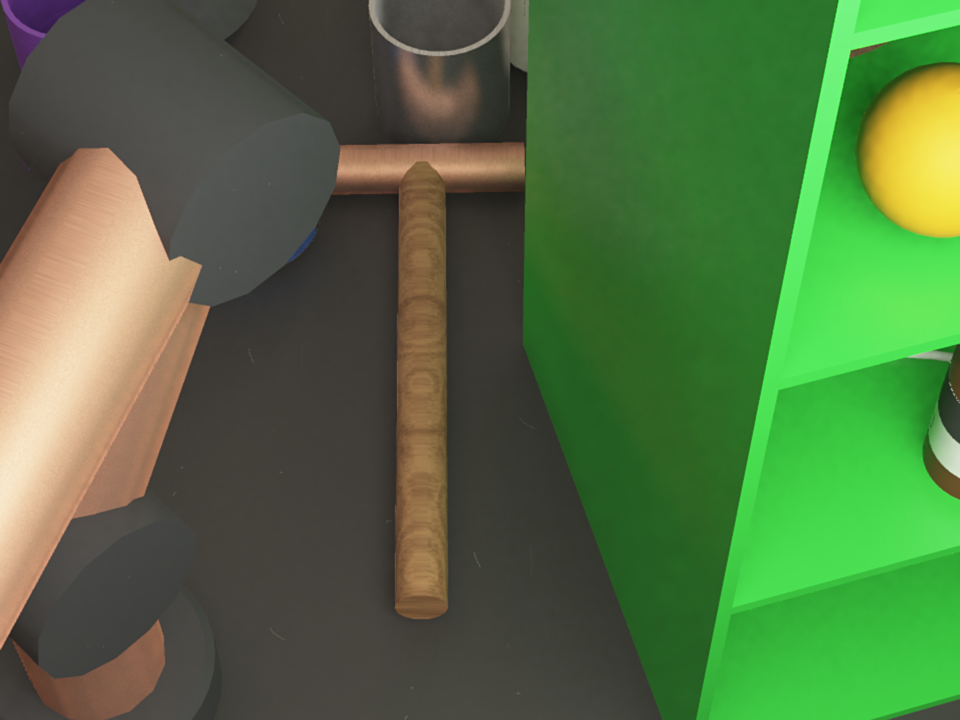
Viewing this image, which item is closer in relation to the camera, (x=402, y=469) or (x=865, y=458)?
(x=865, y=458)

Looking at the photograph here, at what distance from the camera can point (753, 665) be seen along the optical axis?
3.061ft

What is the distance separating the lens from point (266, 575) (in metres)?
0.97

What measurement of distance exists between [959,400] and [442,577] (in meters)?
0.29

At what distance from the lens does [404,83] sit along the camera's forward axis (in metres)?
1.07

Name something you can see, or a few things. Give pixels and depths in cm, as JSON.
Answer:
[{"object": "hammer", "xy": [424, 336], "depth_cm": 101.4}]

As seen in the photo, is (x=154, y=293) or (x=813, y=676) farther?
(x=813, y=676)

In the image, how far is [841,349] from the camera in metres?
0.65

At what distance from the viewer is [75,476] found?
65.2cm

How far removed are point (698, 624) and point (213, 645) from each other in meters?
0.23

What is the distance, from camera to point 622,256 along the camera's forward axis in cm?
78.2

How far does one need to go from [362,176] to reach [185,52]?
392 millimetres

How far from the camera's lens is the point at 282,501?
99.0 cm

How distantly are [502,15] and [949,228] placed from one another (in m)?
0.48

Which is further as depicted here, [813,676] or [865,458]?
[813,676]

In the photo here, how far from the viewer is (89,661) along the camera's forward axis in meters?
0.81

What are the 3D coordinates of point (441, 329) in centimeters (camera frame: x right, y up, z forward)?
(-2.0, 1.5, 102.2)

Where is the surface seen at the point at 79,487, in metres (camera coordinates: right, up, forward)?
(-0.130, -0.041, 0.655)
